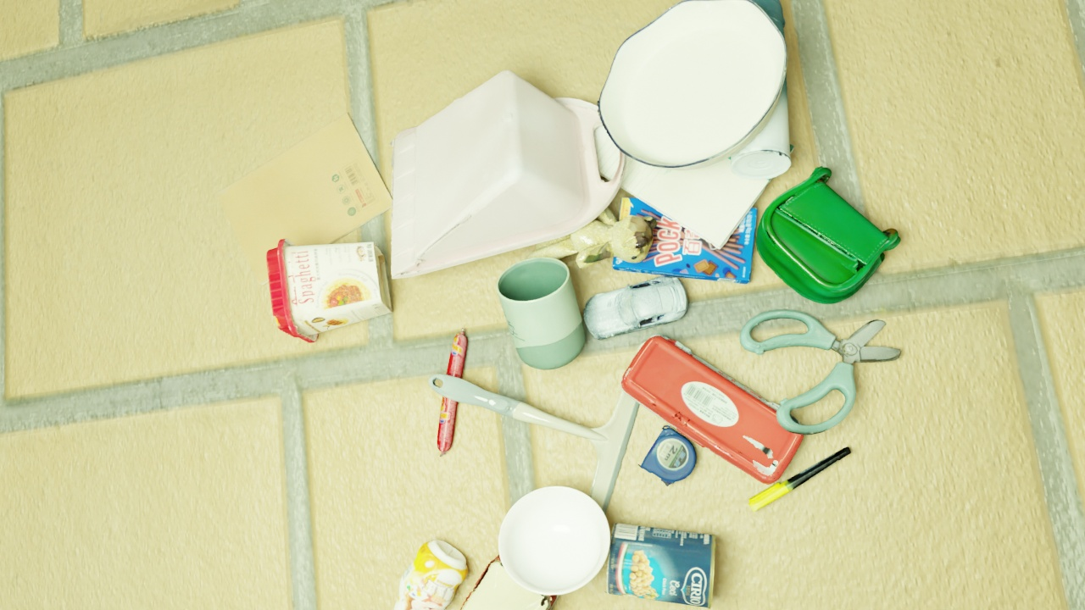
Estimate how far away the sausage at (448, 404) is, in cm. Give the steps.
Edge pixels: (461, 331), (442, 455)
Real size ≈ 15.0 cm
Apparent size = sqrt((461 - 442)^2 + (455 - 331)^2) = 125 px
Focal length ≈ 780 px
Distance = focal length * real size / apparent size = 780 * 15.0 / 125 = 93.6 cm
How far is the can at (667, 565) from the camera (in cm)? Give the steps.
Edge pixels: (609, 556), (714, 571)
Real size ≈ 11.4 cm
Apparent size = sqrt((714 - 609)^2 + (571 - 556)^2) = 106 px
Distance = focal length * real size / apparent size = 780 * 11.4 / 106 = 83.9 cm
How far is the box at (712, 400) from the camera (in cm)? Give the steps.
Edge pixels: (634, 357), (790, 461)
Real size ≈ 20.8 cm
Apparent size = sqrt((790 - 634)^2 + (461 - 357)^2) = 187 px
Distance = focal length * real size / apparent size = 780 * 20.8 / 187 = 86.8 cm
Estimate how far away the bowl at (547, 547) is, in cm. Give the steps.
Edge pixels: (498, 540), (610, 540)
Real size ≈ 12.1 cm
Apparent size = 610 - 498 = 112 px
Distance = focal length * real size / apparent size = 780 * 12.1 / 112 = 84.3 cm
